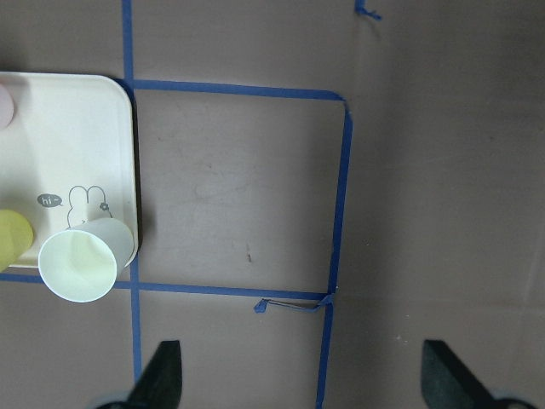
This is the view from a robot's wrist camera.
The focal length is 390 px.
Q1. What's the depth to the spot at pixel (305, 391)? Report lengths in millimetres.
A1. approximately 517 mm

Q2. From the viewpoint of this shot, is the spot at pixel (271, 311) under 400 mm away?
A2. no

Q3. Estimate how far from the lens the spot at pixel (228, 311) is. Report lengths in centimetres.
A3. approximately 49.0 cm

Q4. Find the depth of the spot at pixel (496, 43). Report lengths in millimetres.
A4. approximately 412 mm

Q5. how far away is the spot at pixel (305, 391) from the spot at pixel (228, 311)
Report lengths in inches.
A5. approximately 5.9 in

